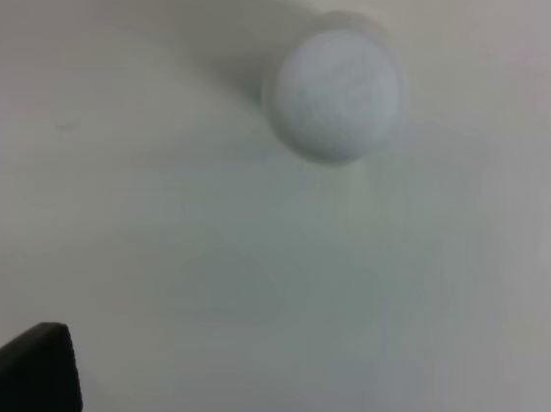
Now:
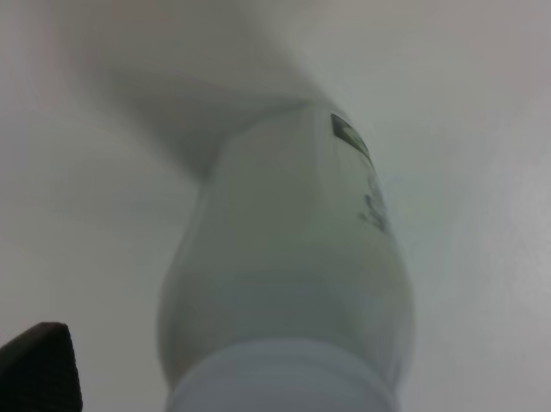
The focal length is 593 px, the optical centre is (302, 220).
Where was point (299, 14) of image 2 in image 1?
out of view
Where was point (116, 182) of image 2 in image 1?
[220, 131]
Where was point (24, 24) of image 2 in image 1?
[145, 42]
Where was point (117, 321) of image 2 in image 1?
[244, 238]
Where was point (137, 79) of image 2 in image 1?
[218, 55]
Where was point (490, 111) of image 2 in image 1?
[450, 0]
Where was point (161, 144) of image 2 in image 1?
[242, 95]
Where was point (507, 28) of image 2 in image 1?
out of view
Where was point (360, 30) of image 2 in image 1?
out of view
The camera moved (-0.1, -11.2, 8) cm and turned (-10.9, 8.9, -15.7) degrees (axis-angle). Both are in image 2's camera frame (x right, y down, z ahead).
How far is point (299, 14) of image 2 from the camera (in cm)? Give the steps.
Match in image 1: out of view, so can't triangulate
Depth ≈ 19.7 cm
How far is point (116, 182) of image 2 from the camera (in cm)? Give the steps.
Match in image 1: (220, 131)
Lens distortion: small
With the camera's turn undone = (220, 131) rotated by (10.9, -8.9, 15.7) degrees = (163, -27)
Disparity in y = -27 − 182 = -209 px
Pixels from centre = -27 − 220 = -247 px
Depth = (focal length × move down − pixels from centre × move ahead) ÷ disparity = (593 × (-11.2) − (-247) × 8) ÷ (-209) = (-6641.6 − (-1976)) ÷ (-209) = -4665.6 ÷ (-209) = 22.3 cm
